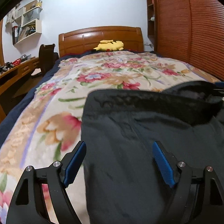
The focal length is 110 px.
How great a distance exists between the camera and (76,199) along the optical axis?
11.7cm

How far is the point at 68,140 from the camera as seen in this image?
225 millimetres

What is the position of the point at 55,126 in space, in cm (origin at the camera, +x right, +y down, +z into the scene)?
(-15.6, 3.8, 26.5)

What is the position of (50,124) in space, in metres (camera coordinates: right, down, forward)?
(-0.179, 0.034, 0.272)

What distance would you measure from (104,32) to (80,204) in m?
1.86

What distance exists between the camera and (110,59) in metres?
1.04

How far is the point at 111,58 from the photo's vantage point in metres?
1.10

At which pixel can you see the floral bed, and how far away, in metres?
[104,80], 0.506 metres

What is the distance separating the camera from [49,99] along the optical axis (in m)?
0.40

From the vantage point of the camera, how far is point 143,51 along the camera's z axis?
155.5 cm

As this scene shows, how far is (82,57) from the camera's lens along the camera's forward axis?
1218 mm

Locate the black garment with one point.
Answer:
[156,137]

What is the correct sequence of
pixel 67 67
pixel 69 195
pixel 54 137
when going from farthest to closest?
pixel 67 67 → pixel 54 137 → pixel 69 195

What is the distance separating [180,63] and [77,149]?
975 millimetres

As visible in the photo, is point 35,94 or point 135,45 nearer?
point 35,94

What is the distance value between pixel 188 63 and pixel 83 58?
47.83 inches

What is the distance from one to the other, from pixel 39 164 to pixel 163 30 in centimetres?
175.9

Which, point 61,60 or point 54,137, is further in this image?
point 61,60

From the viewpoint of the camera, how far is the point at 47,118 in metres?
0.30
